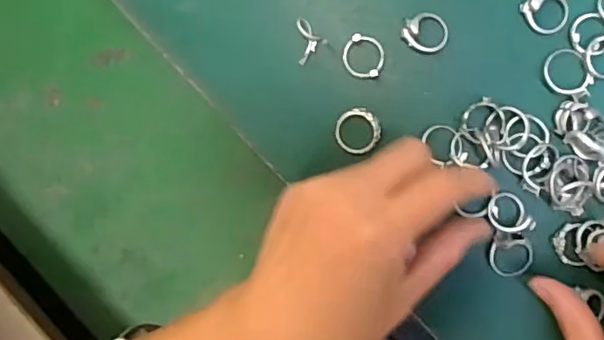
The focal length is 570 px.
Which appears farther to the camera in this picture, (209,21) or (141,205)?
(141,205)

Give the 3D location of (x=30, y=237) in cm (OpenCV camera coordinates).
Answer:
(-49.2, 11.9, 112.2)

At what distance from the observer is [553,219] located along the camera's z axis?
0.904ft

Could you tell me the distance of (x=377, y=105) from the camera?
0.940ft

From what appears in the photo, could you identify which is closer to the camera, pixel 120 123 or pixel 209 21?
pixel 209 21

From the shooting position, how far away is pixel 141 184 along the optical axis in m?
1.067

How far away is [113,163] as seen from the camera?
107.5 centimetres

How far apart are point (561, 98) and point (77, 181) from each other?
0.987m

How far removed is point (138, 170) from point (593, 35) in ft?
2.990

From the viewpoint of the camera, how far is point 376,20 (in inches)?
11.08

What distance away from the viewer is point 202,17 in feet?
0.956

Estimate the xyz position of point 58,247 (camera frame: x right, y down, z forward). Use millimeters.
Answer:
(-441, 138, 1124)

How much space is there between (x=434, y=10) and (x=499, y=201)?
0.101 m

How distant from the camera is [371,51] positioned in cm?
28.2

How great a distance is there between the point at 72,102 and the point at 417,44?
95.1 cm

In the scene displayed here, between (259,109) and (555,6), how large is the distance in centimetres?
15.6

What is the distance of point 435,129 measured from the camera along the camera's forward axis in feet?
0.918

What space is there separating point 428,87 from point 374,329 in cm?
12.2

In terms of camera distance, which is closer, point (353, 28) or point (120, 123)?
point (353, 28)

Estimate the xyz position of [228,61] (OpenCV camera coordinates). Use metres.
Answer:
(-0.036, -0.056, 0.292)

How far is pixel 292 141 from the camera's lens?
11.69 inches
